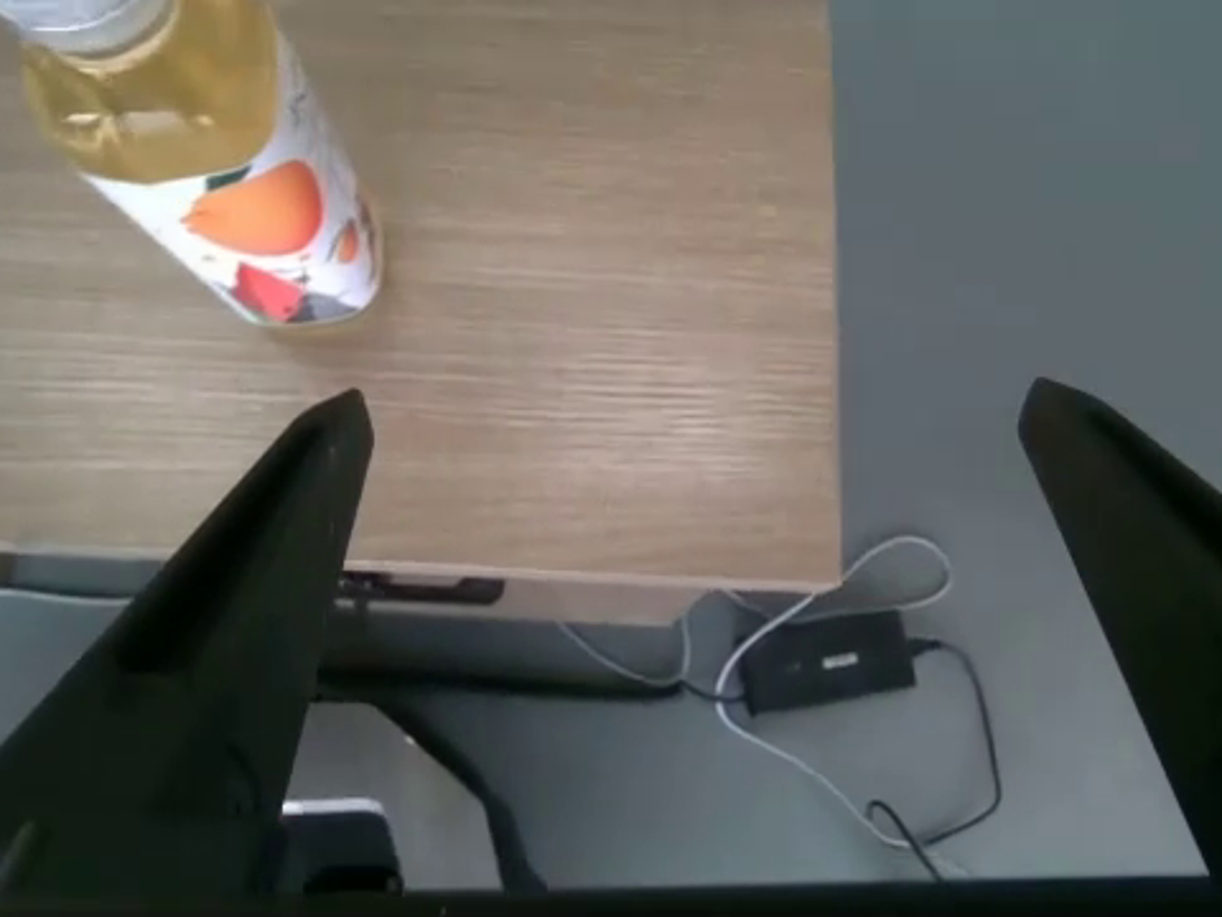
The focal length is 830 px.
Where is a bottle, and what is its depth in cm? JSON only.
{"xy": [174, 103], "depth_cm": 21.3}
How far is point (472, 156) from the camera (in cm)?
37.8
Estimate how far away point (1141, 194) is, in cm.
113.3
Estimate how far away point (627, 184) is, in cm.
37.7
